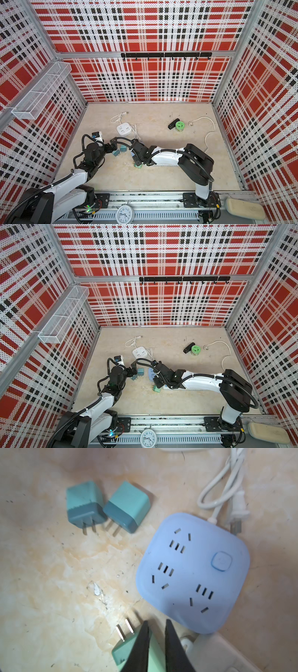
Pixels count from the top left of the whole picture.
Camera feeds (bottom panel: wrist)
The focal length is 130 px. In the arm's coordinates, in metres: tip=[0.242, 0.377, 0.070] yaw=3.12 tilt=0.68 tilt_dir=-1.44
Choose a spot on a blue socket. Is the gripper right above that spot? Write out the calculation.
Blue socket: at (192, 572)
Where the gripper would land: (159, 612)
Offset right in the picture ≈ 0.036 m
Offset up in the picture ≈ 0.043 m
Picture right, in the arm's axes = (cos(yaw), sin(yaw)) = (cos(3.12), sin(3.12)) = (-1.000, 0.022)
Picture up, in the arm's axes = (-sin(yaw), cos(yaw)) = (-0.022, -1.000)
Move = offset right · picture right + offset up · picture up = 0.036 · (-1.000, 0.022) + 0.043 · (-0.022, -1.000) = (-0.037, -0.042) m
Target = tip + move = (0.242, 0.377) + (-0.037, -0.042) = (0.205, 0.335) m
Distance to move = √((-0.037)² + (-0.042)²) = 0.056 m
Lined up (within 0.02 m)? 0.056 ≥ 0.02, so no
